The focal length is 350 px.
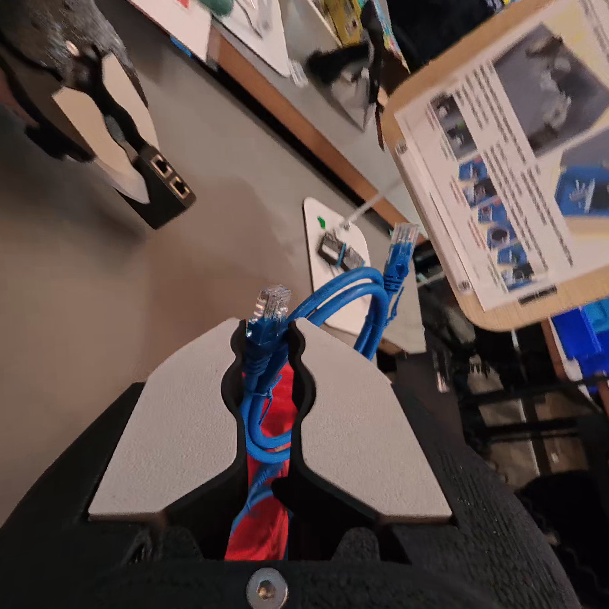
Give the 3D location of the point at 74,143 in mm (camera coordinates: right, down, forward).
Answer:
(-161, -109, 245)

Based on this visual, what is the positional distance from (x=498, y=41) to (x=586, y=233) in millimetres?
241

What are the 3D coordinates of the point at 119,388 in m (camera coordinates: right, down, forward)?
(-0.155, 0.071, 0.274)

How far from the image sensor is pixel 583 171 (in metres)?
0.449

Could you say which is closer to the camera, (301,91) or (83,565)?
(83,565)

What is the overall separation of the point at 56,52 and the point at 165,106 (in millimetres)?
229

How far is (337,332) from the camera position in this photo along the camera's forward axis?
53.4 centimetres

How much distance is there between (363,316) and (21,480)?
491 mm

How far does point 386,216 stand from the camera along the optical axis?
0.770 meters

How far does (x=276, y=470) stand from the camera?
0.963ft

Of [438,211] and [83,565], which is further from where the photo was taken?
[438,211]

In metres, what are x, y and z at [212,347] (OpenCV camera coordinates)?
(-0.029, 0.014, 0.106)

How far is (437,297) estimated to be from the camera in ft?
9.747

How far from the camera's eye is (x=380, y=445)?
76mm

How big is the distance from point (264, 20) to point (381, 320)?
1.822 ft

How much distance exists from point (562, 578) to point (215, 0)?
620 mm

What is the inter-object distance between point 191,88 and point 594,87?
464mm

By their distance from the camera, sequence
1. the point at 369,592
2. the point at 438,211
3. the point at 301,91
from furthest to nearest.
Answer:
1. the point at 301,91
2. the point at 438,211
3. the point at 369,592

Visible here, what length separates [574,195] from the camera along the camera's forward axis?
45.3cm

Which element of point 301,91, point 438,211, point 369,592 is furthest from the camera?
point 301,91

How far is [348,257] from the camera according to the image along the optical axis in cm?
59.3

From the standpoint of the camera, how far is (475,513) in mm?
63

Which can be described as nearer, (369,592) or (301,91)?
(369,592)
